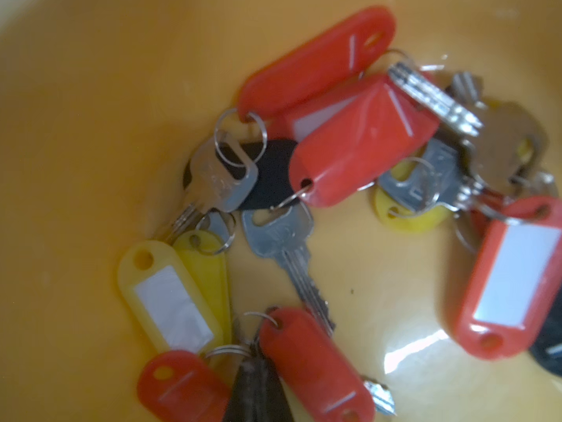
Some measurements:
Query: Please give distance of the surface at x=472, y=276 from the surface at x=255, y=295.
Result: 70 millimetres.
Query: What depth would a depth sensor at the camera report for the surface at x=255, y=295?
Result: 98 millimetres.
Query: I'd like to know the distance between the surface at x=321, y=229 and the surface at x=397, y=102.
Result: 43 millimetres.
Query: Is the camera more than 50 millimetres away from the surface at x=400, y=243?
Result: Yes.
